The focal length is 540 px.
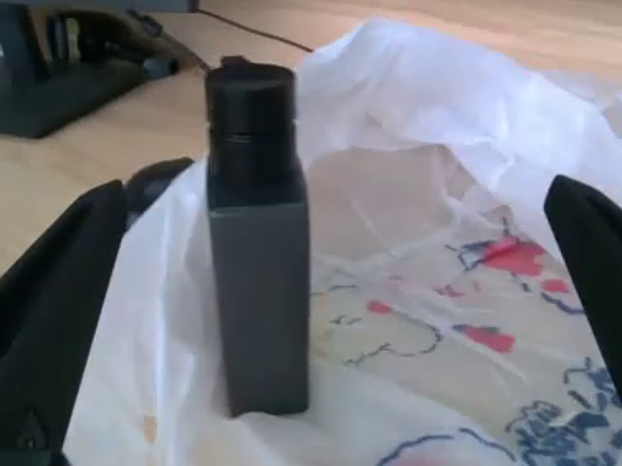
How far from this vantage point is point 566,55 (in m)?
0.470

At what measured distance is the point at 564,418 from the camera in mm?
227

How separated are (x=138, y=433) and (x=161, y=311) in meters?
0.050

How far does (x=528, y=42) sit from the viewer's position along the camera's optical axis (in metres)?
0.480

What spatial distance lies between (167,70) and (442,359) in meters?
0.495

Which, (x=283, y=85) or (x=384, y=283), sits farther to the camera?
(x=384, y=283)

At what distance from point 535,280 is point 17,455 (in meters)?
0.293

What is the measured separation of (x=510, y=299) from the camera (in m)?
0.293

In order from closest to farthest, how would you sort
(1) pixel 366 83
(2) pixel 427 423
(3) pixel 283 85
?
(3) pixel 283 85, (2) pixel 427 423, (1) pixel 366 83

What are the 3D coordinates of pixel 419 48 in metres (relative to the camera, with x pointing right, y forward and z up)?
(0.066, 0.331, 0.114)

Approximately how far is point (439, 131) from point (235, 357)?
224mm

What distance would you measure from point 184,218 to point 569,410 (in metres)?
0.186

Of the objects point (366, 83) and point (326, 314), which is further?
point (366, 83)

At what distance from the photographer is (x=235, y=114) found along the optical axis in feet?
0.579

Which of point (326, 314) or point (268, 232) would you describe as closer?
point (268, 232)

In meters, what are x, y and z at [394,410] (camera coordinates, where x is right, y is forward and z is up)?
(0.035, 0.234, -0.076)

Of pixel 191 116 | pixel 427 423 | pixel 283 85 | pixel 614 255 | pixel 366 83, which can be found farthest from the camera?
pixel 191 116

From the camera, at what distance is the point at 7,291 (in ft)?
0.278

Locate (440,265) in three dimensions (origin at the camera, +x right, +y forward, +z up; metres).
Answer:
(0.076, 0.319, -0.019)

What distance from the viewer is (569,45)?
46.5cm

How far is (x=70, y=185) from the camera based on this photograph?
1.357 feet

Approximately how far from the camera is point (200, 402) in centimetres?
21.8

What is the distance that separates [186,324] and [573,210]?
0.166 m
